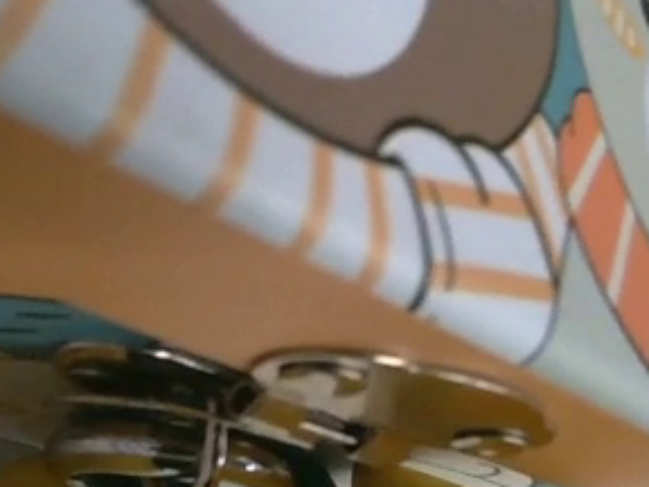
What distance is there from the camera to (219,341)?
5.0 cm

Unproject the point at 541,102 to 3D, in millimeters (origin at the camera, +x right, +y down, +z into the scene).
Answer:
(13, -8, 54)

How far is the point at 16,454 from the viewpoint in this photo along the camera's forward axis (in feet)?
0.330

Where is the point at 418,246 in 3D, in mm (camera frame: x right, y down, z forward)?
(4, 0, 41)

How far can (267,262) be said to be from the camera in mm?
38

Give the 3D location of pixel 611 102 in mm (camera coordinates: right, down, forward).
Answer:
(19, -10, 62)

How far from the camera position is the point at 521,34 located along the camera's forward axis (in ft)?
0.179

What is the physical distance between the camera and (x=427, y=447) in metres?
0.069

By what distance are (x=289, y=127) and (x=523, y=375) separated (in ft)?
0.068

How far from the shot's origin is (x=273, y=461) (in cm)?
7.9

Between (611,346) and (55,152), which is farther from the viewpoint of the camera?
(611,346)

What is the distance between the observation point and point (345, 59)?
41 millimetres

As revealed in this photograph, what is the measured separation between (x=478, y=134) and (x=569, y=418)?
1.9cm

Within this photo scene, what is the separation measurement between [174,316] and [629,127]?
0.115 feet

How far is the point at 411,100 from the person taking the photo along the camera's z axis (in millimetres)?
44

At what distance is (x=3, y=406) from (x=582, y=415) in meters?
0.052

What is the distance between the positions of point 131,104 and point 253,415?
0.038 meters

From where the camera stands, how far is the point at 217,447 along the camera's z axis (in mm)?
70

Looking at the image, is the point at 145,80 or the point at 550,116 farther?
the point at 550,116
